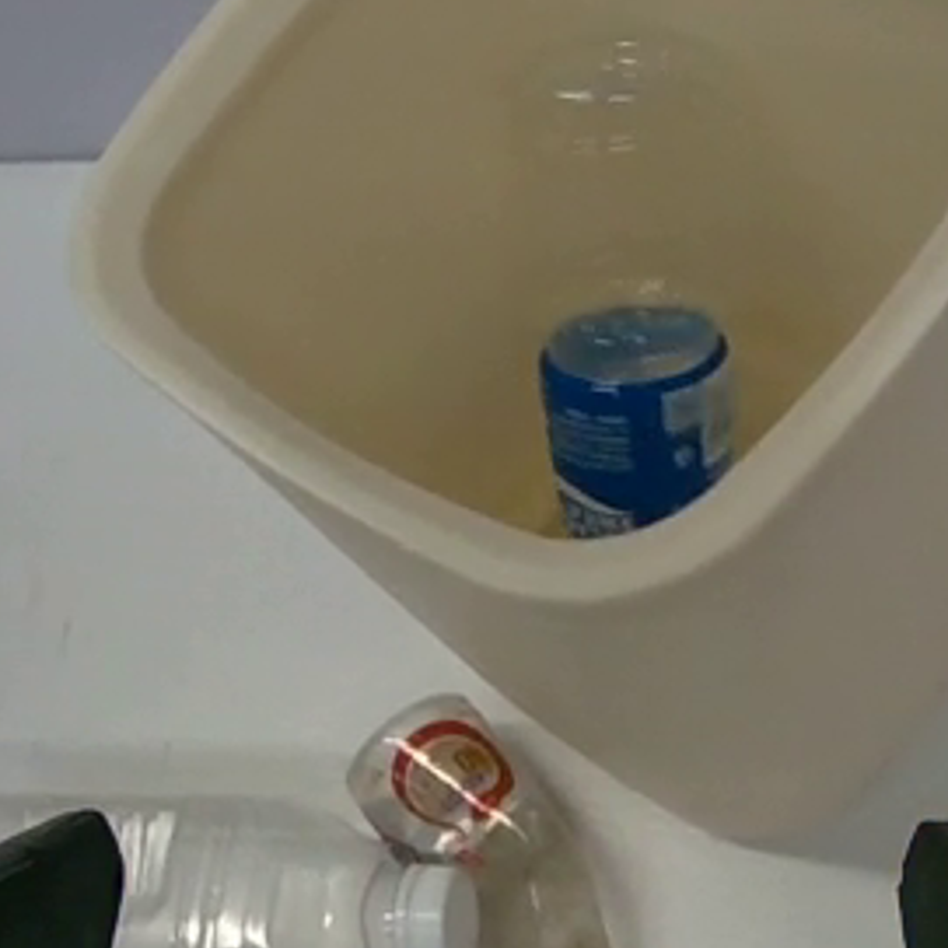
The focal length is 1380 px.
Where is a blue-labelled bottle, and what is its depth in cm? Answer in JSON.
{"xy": [634, 425], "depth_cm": 40.0}
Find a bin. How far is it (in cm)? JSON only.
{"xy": [946, 508], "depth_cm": 33.4}
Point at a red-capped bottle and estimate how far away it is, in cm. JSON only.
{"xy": [529, 897], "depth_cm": 48.3}
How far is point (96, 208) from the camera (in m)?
0.330
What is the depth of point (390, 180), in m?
0.392
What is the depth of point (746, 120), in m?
0.410
